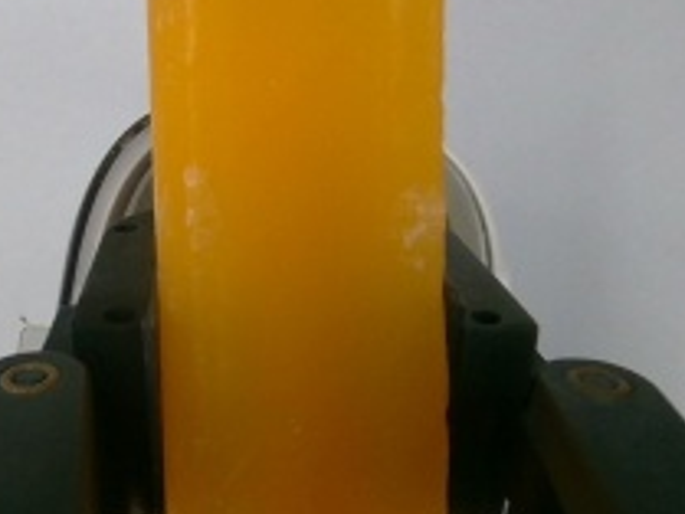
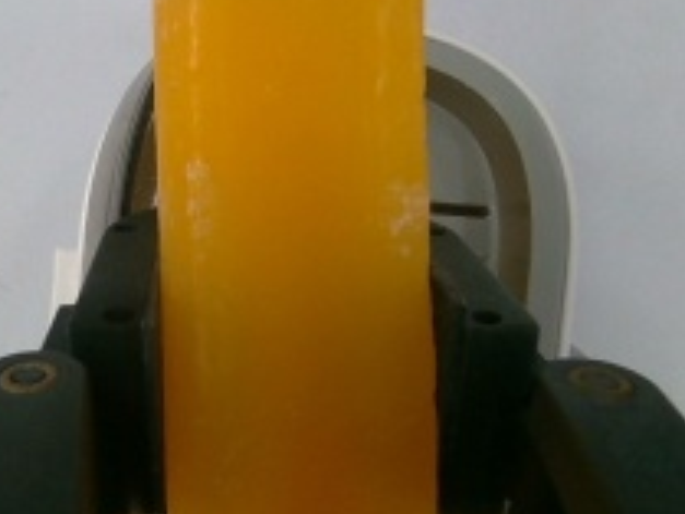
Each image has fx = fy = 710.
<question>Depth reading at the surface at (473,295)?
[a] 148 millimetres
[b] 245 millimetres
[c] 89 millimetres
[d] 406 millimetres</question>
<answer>c</answer>
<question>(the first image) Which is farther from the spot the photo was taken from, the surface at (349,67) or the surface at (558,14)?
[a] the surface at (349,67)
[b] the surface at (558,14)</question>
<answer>b</answer>
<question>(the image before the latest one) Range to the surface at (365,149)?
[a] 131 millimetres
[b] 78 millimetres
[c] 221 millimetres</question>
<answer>b</answer>
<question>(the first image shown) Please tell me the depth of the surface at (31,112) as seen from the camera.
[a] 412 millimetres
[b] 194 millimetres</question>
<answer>b</answer>
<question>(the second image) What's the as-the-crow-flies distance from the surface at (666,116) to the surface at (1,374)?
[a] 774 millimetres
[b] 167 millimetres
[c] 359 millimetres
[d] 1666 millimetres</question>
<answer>b</answer>
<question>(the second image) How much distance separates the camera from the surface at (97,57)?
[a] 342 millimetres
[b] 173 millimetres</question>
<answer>b</answer>
